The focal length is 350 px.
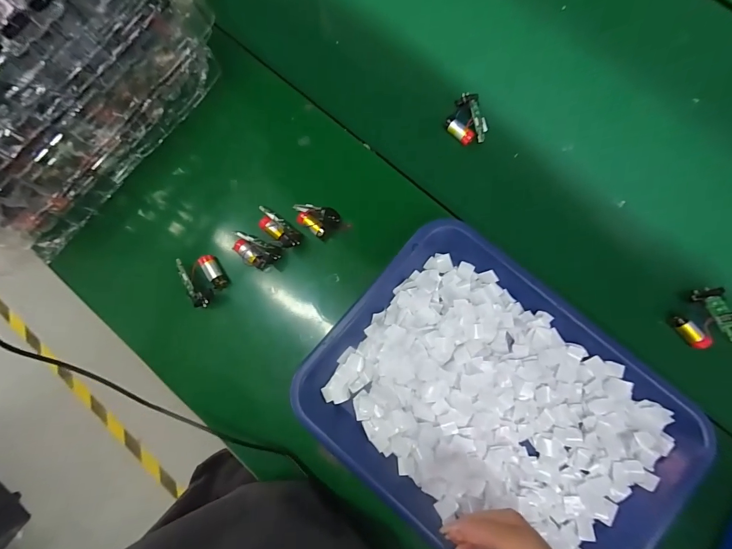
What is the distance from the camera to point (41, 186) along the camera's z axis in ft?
1.101

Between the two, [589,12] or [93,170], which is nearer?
[93,170]

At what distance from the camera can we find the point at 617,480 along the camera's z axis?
33.7 centimetres

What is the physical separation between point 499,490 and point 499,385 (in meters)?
0.098

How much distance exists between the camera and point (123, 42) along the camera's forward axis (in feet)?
1.026

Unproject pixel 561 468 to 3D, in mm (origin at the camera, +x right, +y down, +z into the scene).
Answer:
(194, 192, 347)

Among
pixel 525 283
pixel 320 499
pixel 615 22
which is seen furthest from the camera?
pixel 615 22

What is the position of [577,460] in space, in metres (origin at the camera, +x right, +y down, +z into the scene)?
(0.208, 0.184, 0.345)

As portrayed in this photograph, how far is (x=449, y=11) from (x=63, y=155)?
1.747 feet

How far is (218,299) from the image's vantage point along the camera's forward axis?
0.757 metres

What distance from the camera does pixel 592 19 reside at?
1.667 ft

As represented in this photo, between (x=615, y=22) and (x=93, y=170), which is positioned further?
(x=615, y=22)

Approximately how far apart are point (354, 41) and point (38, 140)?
0.441 metres

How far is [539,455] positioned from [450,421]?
97 millimetres

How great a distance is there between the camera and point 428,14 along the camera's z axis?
0.531 m

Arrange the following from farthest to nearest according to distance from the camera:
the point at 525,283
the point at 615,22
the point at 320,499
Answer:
the point at 615,22, the point at 525,283, the point at 320,499

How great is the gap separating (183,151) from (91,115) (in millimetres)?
209

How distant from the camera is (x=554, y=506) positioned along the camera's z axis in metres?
0.339

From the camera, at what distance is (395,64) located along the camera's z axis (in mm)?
567

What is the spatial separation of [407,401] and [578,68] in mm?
576

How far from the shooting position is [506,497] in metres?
0.335

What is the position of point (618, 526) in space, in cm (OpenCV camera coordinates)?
(23.5, 23.5, 32.6)

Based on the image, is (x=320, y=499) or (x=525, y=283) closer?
(x=320, y=499)
